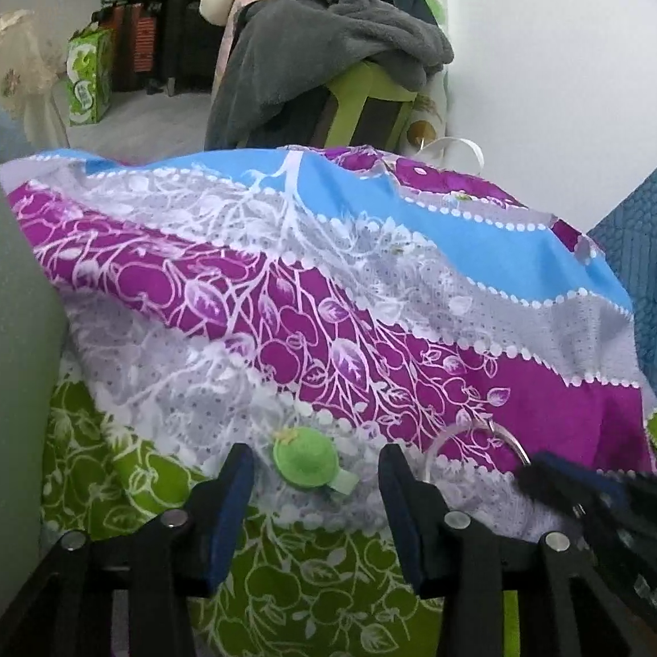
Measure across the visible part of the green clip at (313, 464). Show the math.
Actual span ≈ 2.2 cm
Edge pixels: (311, 490), (318, 430)
Apparent span = sqrt((318 - 311)^2 + (490 - 430)^2) = 60 px
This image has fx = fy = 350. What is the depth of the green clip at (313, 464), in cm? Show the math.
Depth = focal length * actual span / apparent span = 350 * 2.2 / 60 = 12.8 cm
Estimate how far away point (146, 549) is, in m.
0.063
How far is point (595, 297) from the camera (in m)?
0.161
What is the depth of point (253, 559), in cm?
10.3
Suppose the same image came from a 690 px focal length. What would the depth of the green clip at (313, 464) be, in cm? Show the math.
Depth = focal length * actual span / apparent span = 690 * 2.2 / 60 = 25.3 cm
